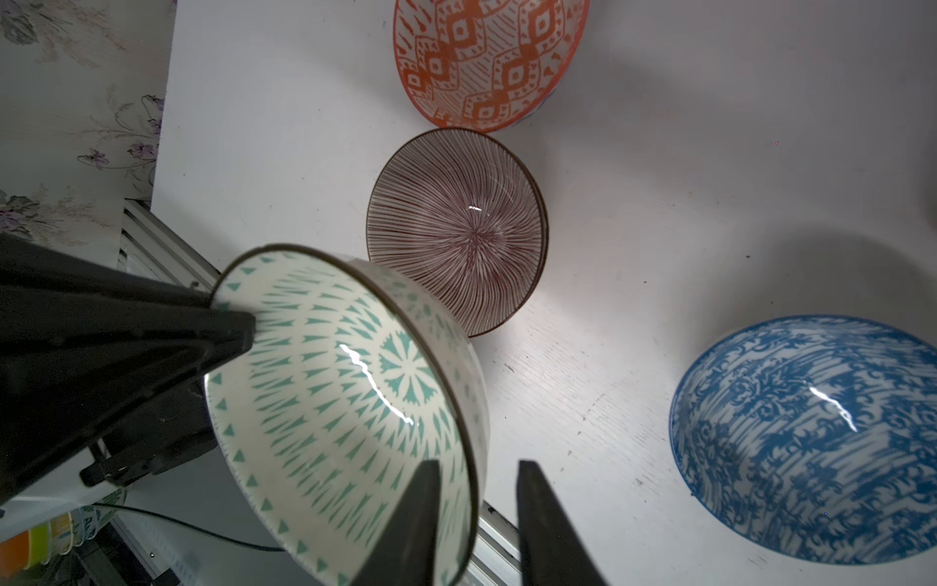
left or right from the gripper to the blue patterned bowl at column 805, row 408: right
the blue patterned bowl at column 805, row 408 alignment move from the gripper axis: right by 0.195 m; down by 0.055 m
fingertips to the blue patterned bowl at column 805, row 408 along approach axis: 0.082 m
